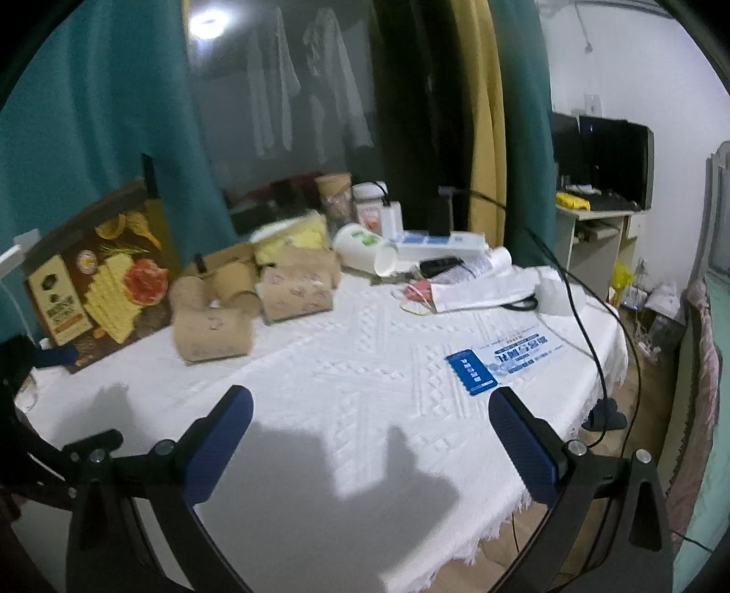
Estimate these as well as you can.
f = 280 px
Measured lengthwise in real life, which is shorter, the blue card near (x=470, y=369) or the white cup near (x=366, y=252)?
(A) the white cup (B) the blue card
B

Tell me the move, in the camera's own directions (left/right, up/down, forward/back), that brings the white cup near (x=366, y=252) to where the blue card near (x=470, y=369) is.
(A) left by 9.6cm, then down by 13.4cm, then back by 15.2cm (B) right by 9.6cm, then down by 13.4cm, then back by 15.2cm (C) left by 9.6cm, then up by 13.4cm, then back by 15.2cm (D) right by 9.6cm, then up by 13.4cm, then back by 15.2cm
B

The blue card stays where it is. Does the brown paper cup near (x=209, y=334) need to be moved left or right to reach it?
(A) left (B) right
B

